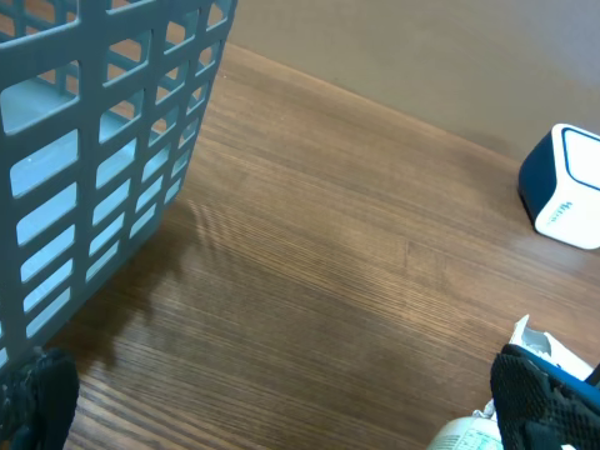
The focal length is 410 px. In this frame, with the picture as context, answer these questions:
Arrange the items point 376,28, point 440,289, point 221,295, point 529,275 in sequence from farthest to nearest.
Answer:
point 376,28, point 529,275, point 440,289, point 221,295

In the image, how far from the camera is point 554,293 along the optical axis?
395mm

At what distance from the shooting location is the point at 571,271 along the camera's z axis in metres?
0.43

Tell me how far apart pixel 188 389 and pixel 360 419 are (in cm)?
10.4

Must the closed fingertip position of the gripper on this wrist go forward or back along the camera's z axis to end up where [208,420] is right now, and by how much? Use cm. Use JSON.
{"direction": "forward", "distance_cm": 12.0}

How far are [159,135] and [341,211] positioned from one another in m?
0.22

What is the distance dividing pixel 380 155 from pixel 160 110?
0.35 meters

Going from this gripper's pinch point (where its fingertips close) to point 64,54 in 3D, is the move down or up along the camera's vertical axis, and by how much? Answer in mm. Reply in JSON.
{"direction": "up", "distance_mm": 78}

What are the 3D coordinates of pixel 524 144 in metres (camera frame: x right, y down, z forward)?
(0.319, -0.115, 0.585)

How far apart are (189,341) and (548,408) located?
8.11 inches

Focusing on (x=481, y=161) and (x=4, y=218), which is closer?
(x=4, y=218)

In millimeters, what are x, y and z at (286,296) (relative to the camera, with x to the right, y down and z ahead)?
(-10, 51, 291)

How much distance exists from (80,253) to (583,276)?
47.2 cm

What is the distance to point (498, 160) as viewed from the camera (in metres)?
0.57

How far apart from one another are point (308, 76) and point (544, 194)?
1.104 ft

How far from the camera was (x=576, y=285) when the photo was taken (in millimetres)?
416

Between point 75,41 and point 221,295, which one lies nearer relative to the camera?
point 75,41

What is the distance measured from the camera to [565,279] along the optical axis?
41.7 cm

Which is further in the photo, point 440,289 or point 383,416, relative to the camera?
point 440,289

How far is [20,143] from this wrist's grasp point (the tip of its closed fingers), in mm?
89

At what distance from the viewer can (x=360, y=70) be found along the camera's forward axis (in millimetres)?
566

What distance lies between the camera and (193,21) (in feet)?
0.54

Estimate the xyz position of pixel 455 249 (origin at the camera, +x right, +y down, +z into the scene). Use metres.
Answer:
(0.149, 0.023, 0.395)

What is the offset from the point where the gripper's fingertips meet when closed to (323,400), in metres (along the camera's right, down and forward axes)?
(0.018, 0.072, 0.149)

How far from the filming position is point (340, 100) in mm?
552

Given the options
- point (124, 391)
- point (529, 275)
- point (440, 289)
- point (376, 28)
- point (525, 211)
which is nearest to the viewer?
point (124, 391)

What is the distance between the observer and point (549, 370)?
0.08 m
